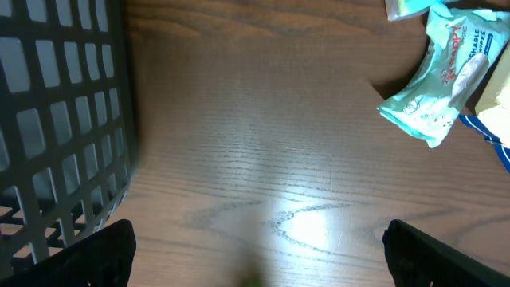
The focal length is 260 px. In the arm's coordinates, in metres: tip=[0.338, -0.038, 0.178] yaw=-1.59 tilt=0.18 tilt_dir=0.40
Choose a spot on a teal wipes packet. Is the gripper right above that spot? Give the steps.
Teal wipes packet: pixel (468, 33)
Going straight down, the gripper lands at: (269, 124)
Error right in the image: about 0.152 m
Error up in the image: about 0.086 m
Image right, in the arm's axes = (cos(yaw), sin(yaw)) = (cos(-1.59), sin(-1.59)) = (-0.019, -1.000)
Image up, in the arm's axes = (-sin(yaw), cos(yaw)) = (1.000, -0.019)
Move = error right * image right + error up * image up = 0.152 * (-0.019, -1.000) + 0.086 * (1.000, -0.019) = (0.083, -0.154) m
New position = tip + move = (0.338, -0.038) + (0.083, -0.154) = (0.421, -0.192) m
Length of the move = sqrt(0.083^2 + (-0.154)^2) = 0.175 m
Lined up (within 0.02 m)? 0.175 >= 0.02, so no
